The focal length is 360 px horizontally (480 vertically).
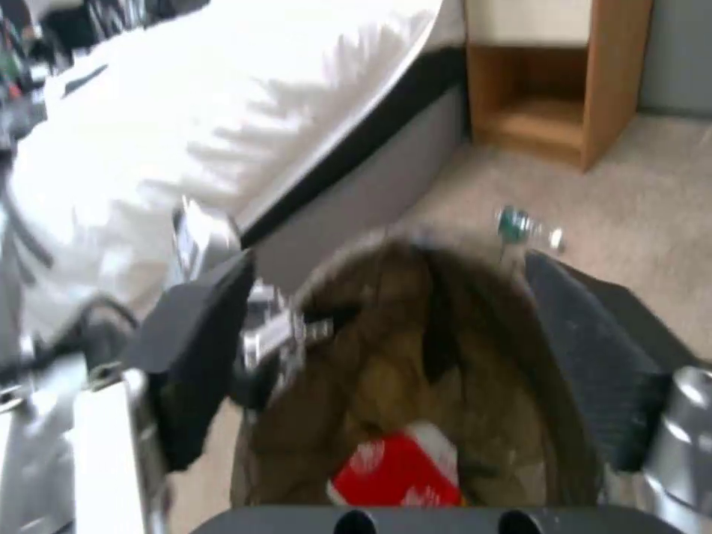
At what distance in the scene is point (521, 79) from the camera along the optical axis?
1324mm

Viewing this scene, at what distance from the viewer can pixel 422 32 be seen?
3.130 ft

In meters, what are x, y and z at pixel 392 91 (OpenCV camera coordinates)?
(0.103, -0.368, 1.025)

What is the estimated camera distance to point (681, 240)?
0.80 m

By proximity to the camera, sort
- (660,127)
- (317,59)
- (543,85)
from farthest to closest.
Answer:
(543,85), (660,127), (317,59)

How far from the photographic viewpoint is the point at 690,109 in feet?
3.39

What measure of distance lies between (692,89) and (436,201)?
0.73m

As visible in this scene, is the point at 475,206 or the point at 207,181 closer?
the point at 207,181

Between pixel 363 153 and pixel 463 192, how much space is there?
0.34 meters

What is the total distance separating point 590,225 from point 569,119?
1.081 ft

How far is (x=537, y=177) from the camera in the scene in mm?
1083

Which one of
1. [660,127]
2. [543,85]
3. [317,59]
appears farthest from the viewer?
[543,85]

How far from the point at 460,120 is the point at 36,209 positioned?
1150mm

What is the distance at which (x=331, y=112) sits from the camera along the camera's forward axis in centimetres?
85.9

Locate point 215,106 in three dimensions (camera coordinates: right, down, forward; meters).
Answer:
(-0.273, -0.235, 0.713)

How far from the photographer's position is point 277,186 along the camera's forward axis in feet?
2.85

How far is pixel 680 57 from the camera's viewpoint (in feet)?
3.27

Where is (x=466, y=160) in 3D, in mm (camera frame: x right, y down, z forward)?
(376, -273, 1249)

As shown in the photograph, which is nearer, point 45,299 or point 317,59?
point 45,299

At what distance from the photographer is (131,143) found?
0.66 m

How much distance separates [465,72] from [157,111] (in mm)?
931

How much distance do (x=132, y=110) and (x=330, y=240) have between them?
523 millimetres

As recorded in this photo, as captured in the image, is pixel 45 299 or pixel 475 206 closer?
pixel 45 299
